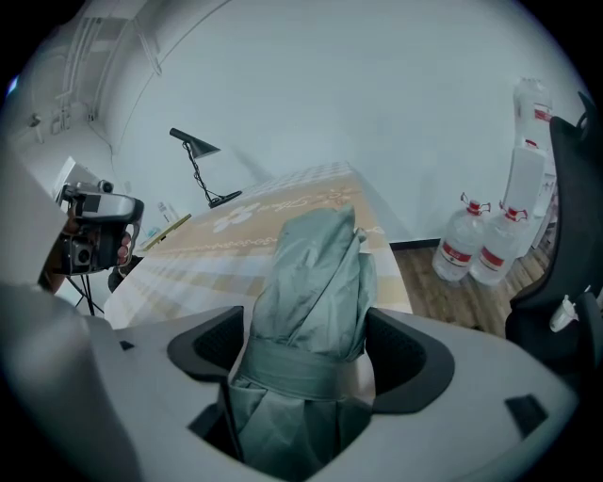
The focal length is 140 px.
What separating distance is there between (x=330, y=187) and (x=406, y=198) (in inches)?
28.18

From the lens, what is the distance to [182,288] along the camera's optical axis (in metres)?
0.216

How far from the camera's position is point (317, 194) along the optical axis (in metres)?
0.365

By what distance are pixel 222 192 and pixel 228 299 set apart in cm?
113.3

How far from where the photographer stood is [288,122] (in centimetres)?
66.0

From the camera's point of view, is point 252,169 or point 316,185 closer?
point 316,185

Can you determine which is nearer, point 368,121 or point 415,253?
point 368,121

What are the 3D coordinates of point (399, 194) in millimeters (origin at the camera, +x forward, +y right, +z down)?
(760, 624, -288)

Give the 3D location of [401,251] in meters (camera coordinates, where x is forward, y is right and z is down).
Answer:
(0.971, 0.794, 0.090)

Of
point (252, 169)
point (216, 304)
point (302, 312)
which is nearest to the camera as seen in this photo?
point (302, 312)

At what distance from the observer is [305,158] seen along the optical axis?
2.535ft

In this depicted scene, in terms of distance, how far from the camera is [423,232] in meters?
0.859

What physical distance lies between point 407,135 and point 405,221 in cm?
55.7

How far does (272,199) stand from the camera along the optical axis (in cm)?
45.9

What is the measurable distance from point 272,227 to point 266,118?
78.7 cm

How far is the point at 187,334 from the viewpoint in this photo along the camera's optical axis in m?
0.043

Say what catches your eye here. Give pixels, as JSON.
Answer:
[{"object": "folded umbrella", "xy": [316, 273]}]

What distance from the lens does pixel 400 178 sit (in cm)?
70.3
